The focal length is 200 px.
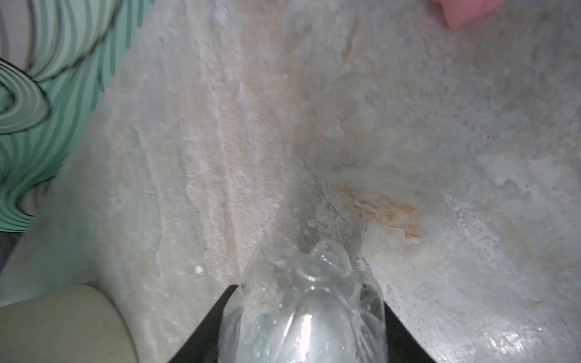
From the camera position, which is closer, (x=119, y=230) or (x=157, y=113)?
(x=157, y=113)

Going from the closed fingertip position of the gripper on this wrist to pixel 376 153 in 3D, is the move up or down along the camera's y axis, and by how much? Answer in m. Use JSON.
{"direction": "up", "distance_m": 0.065}

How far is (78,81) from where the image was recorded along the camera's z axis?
0.269m

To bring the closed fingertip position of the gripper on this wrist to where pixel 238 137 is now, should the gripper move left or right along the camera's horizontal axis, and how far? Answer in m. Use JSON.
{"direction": "left", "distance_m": 0.051}

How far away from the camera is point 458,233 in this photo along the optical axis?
0.116 metres

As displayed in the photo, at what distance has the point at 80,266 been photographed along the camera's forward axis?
10.95 inches

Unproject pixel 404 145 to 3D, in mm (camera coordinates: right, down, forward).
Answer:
(65, -19, 127)

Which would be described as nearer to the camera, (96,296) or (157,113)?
(157,113)

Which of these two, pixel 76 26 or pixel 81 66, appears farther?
pixel 81 66

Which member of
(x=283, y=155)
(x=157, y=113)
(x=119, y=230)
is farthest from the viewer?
(x=119, y=230)

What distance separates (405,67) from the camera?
0.127 m

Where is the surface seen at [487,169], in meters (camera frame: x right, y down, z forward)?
(0.102, -0.004, 0.111)

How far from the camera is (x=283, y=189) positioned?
159mm

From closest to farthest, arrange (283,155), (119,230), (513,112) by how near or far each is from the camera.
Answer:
(513,112)
(283,155)
(119,230)

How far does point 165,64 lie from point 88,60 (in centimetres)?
13.5

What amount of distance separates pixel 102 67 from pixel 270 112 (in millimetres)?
274

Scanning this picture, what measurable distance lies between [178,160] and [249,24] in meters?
0.136

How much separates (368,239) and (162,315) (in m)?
0.225

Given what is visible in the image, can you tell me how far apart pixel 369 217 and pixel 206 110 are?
0.548 ft

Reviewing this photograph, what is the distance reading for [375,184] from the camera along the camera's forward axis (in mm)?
133

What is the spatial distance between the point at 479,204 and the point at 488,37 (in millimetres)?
86

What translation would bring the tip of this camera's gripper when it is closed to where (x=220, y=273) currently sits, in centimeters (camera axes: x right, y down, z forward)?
(-6.8, 2.9, 8.8)

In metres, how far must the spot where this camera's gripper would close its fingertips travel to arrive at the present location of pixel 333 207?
0.064

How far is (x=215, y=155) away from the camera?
186mm

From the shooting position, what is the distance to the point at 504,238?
0.354 feet

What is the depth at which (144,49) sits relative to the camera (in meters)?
0.230

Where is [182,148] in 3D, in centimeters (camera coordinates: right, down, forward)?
(-11.6, -2.8, 20.4)
